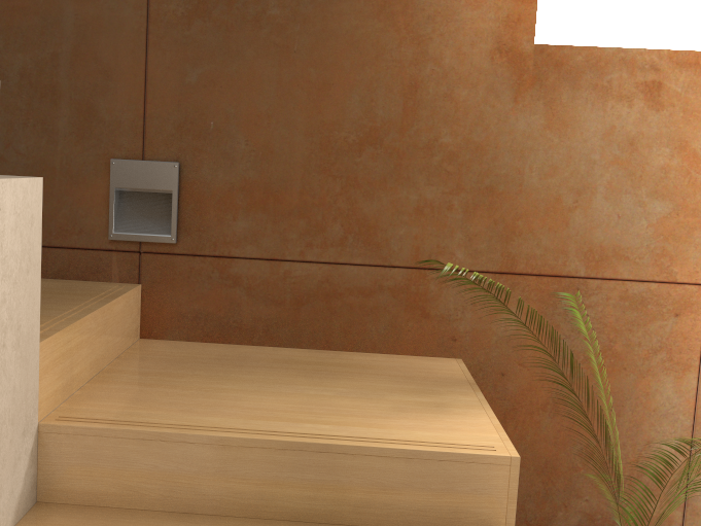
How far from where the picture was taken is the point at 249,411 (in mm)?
2181

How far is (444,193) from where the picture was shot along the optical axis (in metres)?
2.91

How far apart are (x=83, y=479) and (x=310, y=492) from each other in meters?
0.50

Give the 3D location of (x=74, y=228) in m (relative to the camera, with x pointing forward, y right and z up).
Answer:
(2.92, -0.90, 0.11)

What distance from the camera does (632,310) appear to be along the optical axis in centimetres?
296

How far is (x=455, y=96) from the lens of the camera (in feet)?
9.45

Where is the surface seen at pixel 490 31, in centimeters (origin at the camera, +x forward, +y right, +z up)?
(286, 43, 71)

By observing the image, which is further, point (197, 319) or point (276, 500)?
point (197, 319)

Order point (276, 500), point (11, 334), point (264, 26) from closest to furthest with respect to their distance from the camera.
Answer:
point (11, 334) < point (276, 500) < point (264, 26)

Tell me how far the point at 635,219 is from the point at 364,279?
86 centimetres

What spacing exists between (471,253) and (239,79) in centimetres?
92

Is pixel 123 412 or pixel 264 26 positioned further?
pixel 264 26

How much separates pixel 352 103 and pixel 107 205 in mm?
852

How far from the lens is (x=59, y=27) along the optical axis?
2.85m

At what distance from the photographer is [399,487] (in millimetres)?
1980

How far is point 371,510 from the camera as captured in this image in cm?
199

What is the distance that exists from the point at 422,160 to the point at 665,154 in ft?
2.44

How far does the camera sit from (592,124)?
2.89 metres

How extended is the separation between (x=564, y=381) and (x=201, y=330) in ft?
3.75

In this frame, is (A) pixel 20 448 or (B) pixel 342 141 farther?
(B) pixel 342 141

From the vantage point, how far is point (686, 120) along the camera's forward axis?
2.89m

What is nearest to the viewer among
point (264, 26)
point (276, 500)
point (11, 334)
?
point (11, 334)

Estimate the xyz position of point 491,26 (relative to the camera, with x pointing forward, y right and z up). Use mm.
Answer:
(2859, 432, 729)
